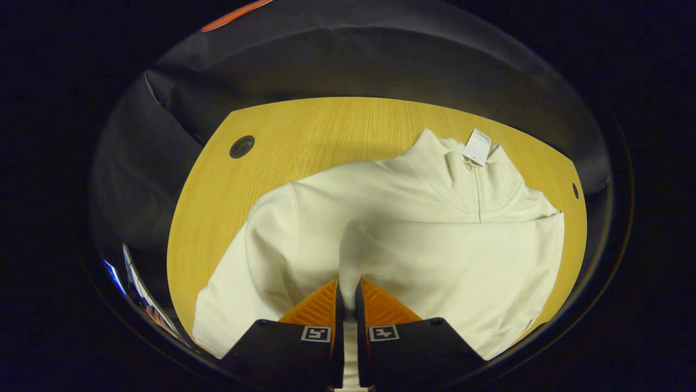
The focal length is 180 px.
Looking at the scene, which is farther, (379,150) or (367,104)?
(367,104)

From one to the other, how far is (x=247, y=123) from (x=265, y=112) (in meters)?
0.048

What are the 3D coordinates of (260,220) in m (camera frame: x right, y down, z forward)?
(-0.095, 0.025, 0.167)

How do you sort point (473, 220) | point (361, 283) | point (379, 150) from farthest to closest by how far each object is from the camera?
point (379, 150)
point (473, 220)
point (361, 283)

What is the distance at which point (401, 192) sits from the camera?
0.192 metres

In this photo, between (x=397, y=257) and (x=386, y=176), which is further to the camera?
(x=386, y=176)

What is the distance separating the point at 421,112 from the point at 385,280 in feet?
0.993

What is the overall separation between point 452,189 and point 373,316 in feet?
0.601

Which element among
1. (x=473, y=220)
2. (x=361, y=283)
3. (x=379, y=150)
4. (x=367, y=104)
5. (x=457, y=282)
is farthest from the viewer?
(x=367, y=104)

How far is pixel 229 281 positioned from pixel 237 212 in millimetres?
113

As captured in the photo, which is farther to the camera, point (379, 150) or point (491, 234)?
point (379, 150)

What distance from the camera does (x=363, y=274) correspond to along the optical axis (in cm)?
14.8

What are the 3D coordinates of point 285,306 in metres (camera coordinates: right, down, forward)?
(-0.062, 0.117, 0.132)

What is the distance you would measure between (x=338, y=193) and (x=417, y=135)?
0.534 ft

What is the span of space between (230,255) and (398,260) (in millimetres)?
208

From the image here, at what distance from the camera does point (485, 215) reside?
0.566 feet

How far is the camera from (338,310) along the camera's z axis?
0.089 metres

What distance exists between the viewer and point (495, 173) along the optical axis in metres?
0.191

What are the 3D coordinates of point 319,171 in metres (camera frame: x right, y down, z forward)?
(-0.039, -0.043, 0.225)

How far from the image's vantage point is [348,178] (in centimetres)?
20.2

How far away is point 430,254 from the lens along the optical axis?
156 mm

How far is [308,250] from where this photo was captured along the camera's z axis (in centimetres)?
16.6

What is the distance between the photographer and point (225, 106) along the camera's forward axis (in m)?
0.319
